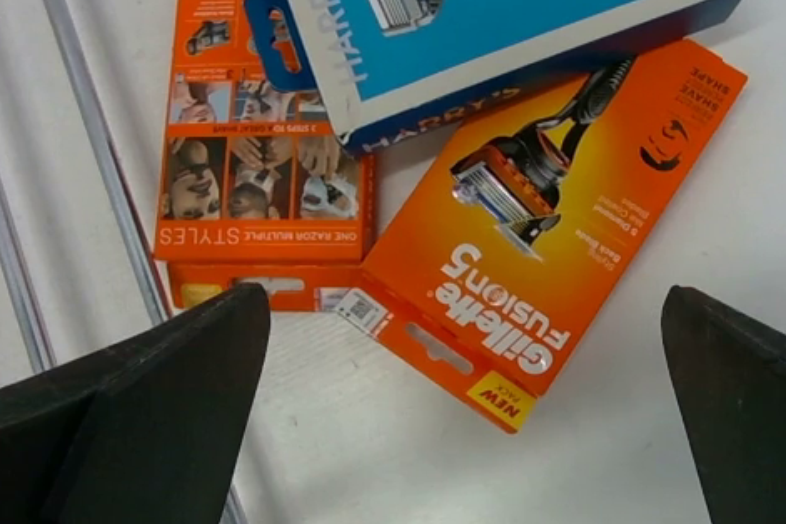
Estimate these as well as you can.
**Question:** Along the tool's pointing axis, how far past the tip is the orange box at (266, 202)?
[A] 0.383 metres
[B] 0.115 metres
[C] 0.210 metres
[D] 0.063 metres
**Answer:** B

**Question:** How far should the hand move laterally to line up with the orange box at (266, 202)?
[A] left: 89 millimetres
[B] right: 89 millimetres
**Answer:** A

